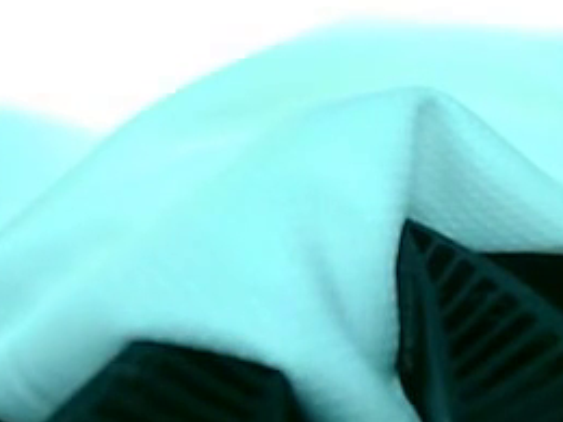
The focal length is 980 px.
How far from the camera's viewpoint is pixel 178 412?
0.101 metres

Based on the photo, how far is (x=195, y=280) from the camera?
114 millimetres

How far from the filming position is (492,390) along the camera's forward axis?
98mm

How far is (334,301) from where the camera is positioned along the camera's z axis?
0.118 meters

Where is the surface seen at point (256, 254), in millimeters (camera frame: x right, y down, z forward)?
(-3, 5, 116)

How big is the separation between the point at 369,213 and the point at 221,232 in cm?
1.9

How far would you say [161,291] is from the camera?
113mm

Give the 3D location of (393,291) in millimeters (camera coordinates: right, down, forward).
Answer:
(14, 10, 124)

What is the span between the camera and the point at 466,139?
0.442 feet

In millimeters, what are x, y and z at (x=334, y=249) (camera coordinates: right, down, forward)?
(6, 5, 121)

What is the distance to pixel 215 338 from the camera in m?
0.110

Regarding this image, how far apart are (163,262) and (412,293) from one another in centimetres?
2.9

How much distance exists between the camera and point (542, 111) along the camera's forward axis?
0.458 ft

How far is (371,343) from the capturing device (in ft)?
0.391
